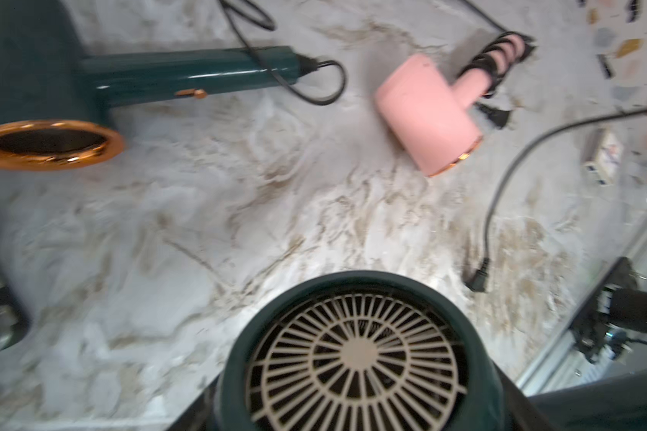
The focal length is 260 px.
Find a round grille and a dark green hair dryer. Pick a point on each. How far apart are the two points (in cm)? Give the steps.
Round grille: pixel (358, 367), depth ≈ 7.0 cm
Dark green hair dryer: pixel (60, 88), depth ≈ 16.8 cm
Offset in the image plane ≈ 22.7 cm
Depth offset = 16.8 - 7.0 = 9.8 cm
Total distance = sqrt(offset in the image plane^2 + depth offset^2) = sqrt(22.7^2 + 9.8^2) = 24.7 cm
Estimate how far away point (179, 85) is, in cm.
21.6
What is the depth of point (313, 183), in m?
0.287
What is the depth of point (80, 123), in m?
0.170
